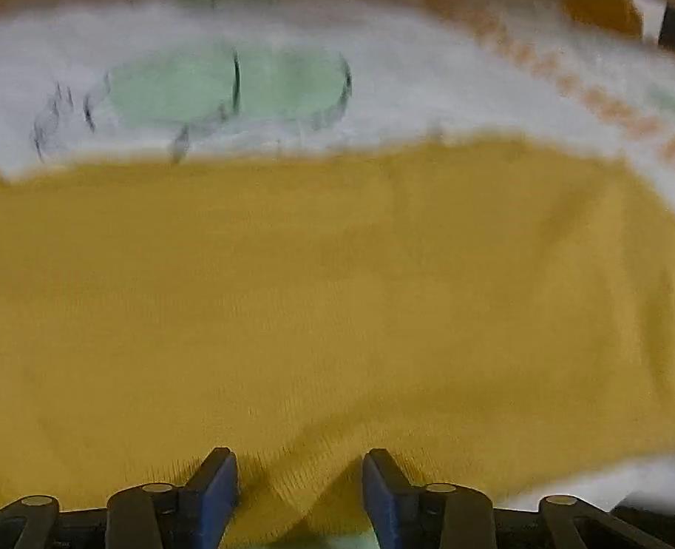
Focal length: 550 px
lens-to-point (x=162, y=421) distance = 16 centimeters
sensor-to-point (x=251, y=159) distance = 32 centimeters
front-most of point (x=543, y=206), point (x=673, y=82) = Point (x=543, y=206)
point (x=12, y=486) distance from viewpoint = 13 centimeters
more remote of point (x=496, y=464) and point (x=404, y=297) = Point (x=404, y=297)
